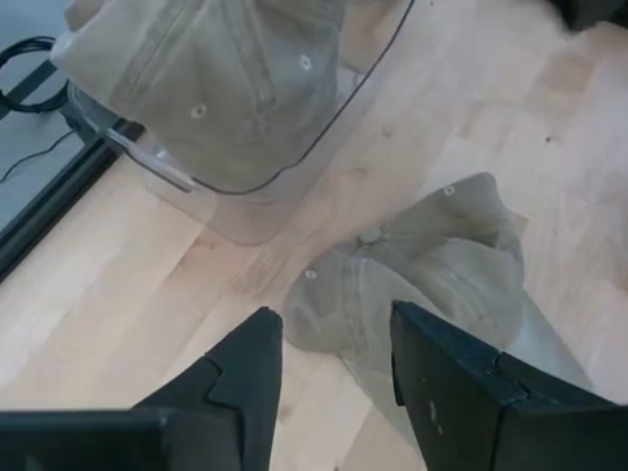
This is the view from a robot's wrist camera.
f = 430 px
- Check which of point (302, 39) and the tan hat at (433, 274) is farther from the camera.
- Farther: the tan hat at (433, 274)
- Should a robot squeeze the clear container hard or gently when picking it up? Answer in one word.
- Gently
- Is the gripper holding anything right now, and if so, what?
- The gripper's jaws are open and don't appear to be holding anything.
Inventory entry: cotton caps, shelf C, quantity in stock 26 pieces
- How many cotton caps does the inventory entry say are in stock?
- The entry says there are 26 pieces in stock.
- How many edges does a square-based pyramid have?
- Eight edges
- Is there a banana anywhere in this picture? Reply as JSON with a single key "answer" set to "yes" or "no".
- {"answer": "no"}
